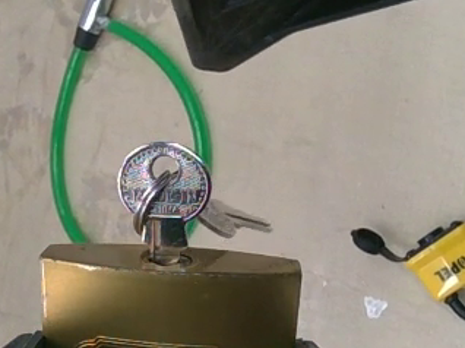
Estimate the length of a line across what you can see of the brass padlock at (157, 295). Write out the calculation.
Physical span ≈ 5.4 cm
Opposite edges: (43, 288), (297, 305)
Apparent span = sqrt((297 - 43)^2 + (305 - 288)^2) = 255 px
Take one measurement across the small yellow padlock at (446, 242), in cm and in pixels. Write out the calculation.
Physical span ≈ 4.5 cm
Opposite edges: (421, 280), (461, 222)
Apparent span = sqrt((461 - 421)^2 + (280 - 222)^2) = 70 px
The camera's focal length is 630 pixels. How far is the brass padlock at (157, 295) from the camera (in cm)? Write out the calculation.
Depth = focal length * physical span / apparent span = 630 * 5.4 / 255 = 13.3 cm
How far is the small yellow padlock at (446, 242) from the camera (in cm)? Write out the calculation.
Depth = focal length * physical span / apparent span = 630 * 4.5 / 70 = 40.5 cm
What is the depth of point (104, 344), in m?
0.137
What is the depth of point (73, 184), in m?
0.620
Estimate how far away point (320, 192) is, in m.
0.480
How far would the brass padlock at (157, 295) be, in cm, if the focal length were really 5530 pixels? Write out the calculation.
Depth = focal length * physical span / apparent span = 5530 * 5.4 / 255 = 117.1 cm
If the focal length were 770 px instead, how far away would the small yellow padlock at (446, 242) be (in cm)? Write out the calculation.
Depth = focal length * physical span / apparent span = 770 * 4.5 / 70 = 49.5 cm
